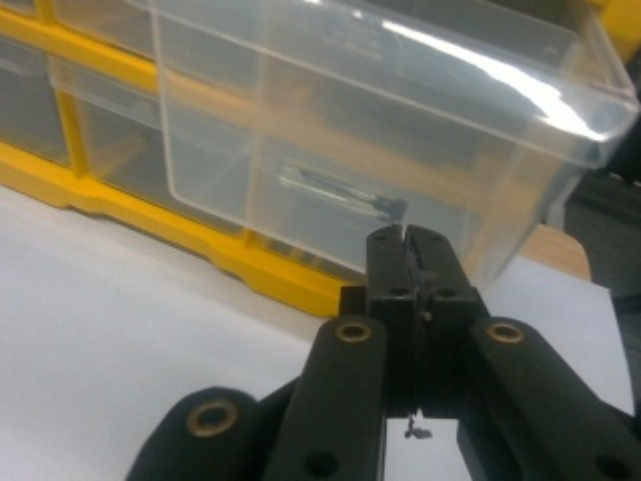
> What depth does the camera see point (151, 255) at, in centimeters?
Point (151, 255) sits about 29.2 centimeters away.
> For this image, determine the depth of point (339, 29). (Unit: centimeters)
It's about 9.3 centimeters away.
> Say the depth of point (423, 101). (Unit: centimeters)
It's roughly 9.2 centimeters from the lens.
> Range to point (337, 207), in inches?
It's 5.0 inches away.
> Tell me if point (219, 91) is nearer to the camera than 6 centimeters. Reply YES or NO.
NO
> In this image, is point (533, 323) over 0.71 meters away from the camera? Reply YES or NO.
NO
